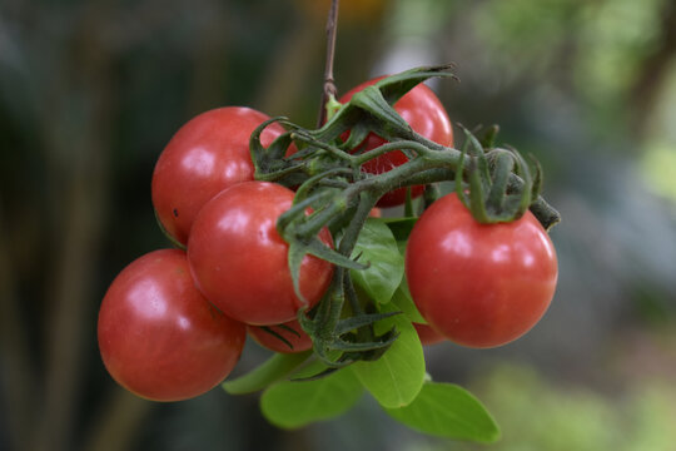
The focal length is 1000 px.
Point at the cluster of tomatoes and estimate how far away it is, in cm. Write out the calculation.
Location: (252, 271)
Edges: (113, 282), (548, 241)
Size in pixels = sqrt((548 - 113)^2 + (282 - 241)^2) = 437 px
Physical size: about 8.1 cm
Depth = focal length * physical size / size in pixels = 1000 * 8.1 / 437 = 18.5 cm
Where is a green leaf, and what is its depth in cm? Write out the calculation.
Location: (448, 414)
Edges: (386, 409), (498, 427)
Size in pixels = sqrt((498 - 386)^2 + (427 - 409)^2) = 113 px
Physical size: about 2.6 cm
Depth = focal length * physical size / size in pixels = 1000 * 2.6 / 113 = 23.0 cm
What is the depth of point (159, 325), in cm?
19.6
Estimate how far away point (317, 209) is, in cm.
17.7
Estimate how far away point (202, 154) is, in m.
0.200
